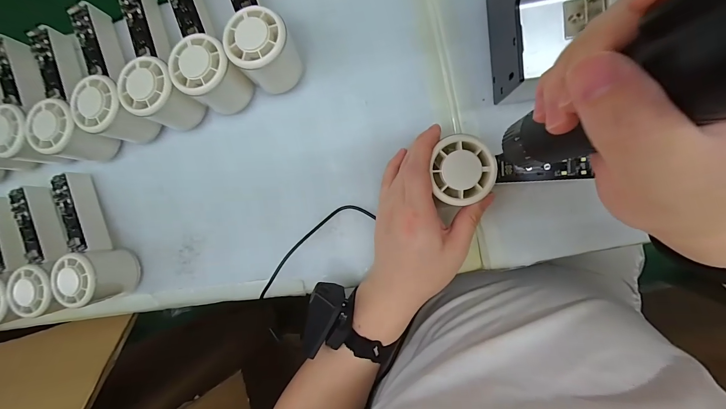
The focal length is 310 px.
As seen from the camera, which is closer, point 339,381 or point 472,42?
point 472,42

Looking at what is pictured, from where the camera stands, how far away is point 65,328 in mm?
505

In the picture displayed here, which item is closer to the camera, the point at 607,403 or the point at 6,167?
the point at 607,403

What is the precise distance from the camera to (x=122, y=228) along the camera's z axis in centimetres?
36.7

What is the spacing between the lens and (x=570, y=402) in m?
0.199

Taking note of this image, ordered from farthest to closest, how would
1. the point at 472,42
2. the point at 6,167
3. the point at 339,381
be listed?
1. the point at 6,167
2. the point at 339,381
3. the point at 472,42

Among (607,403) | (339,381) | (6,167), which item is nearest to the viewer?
(607,403)

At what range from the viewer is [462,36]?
290mm

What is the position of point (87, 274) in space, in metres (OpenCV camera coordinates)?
(-0.281, 0.071, 0.313)

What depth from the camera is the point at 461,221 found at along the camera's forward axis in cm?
26.0

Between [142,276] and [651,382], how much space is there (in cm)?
48.3

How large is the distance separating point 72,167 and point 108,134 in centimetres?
8.5

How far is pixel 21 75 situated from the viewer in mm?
353

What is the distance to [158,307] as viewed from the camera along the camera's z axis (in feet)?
1.227

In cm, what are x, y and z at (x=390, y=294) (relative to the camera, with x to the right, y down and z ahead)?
(2.4, 7.9, 26.9)

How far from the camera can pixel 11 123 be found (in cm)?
31.7

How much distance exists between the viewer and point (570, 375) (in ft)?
0.700

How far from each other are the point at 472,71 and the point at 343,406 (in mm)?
356

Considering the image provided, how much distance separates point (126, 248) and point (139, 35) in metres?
0.241

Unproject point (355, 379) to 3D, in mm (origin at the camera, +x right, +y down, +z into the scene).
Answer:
(-8, 186, 327)

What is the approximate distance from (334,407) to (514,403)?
0.182m

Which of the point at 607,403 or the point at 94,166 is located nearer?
the point at 607,403

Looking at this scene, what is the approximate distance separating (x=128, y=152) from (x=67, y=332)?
1.242ft
